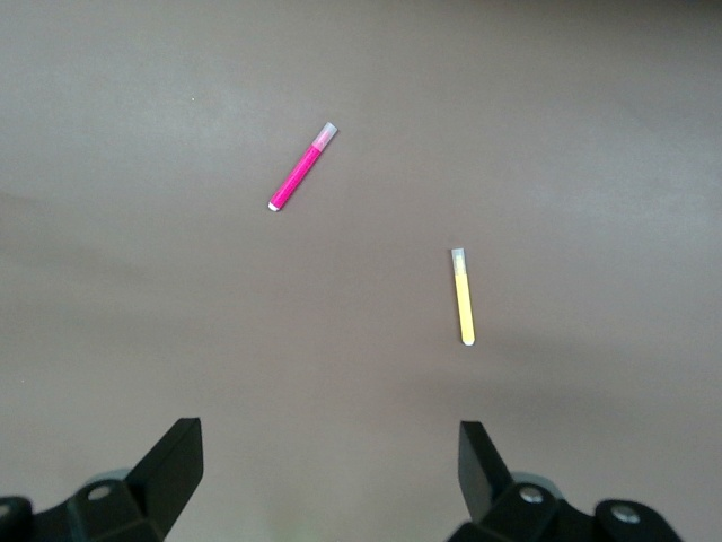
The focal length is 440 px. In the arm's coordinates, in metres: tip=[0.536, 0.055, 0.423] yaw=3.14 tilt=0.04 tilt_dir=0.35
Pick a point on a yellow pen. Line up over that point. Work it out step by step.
Yellow pen: pixel (457, 254)
Going straight down, the gripper lands at: (363, 276)
Offset right in the image ≈ 0.124 m
Offset up in the image ≈ 0.029 m
Image right, in the arm's axes = (cos(yaw), sin(yaw)) = (cos(3.14), sin(3.14)) = (-1.000, 0.002)
Image up, in the arm's axes = (-sin(yaw), cos(yaw)) = (-0.002, -1.000)
Move = offset right · image right + offset up · image up = 0.124 · (-1.000, 0.002) + 0.029 · (-0.002, -1.000) = (-0.124, -0.029) m
New position = tip + move = (0.536, 0.055) + (-0.124, -0.029) = (0.412, 0.026) m
Distance to move = √((-0.124)² + (-0.029)²) = 0.127 m
Already lined up (within 0.02 m)? 0.127 ≥ 0.02, so no
